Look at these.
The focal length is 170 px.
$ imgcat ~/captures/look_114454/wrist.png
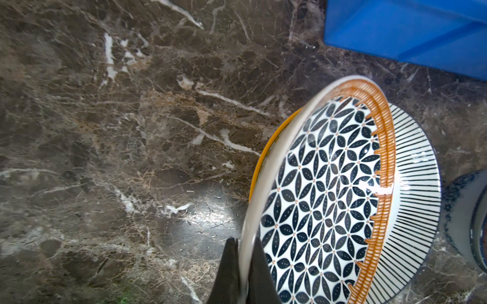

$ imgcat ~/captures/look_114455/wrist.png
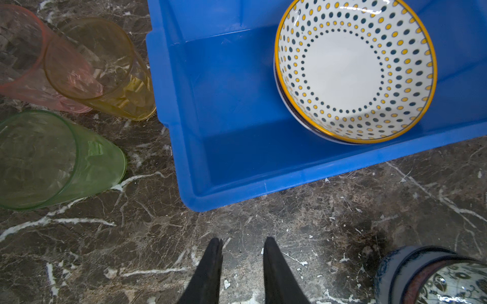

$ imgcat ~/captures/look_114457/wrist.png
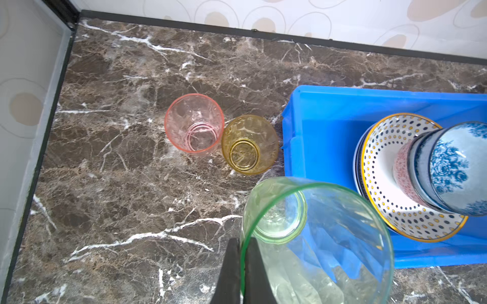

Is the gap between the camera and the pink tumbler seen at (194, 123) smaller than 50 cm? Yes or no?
Yes
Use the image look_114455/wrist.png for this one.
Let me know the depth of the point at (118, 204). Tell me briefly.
23.3 cm.
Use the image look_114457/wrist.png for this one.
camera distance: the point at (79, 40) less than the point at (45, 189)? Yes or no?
No
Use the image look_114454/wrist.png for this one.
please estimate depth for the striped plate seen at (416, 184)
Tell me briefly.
The camera is 18.8 cm from the striped plate seen at (416, 184).
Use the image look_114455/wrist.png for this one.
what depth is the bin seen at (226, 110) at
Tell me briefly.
Around 25.4 cm.
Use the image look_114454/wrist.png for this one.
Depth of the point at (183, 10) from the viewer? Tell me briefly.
Approximately 17.2 cm.
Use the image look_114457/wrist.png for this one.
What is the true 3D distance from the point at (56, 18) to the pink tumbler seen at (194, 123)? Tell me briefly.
About 37.5 cm, straight-line.
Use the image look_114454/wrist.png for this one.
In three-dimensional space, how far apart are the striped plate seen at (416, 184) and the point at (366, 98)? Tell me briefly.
Around 13.0 cm.
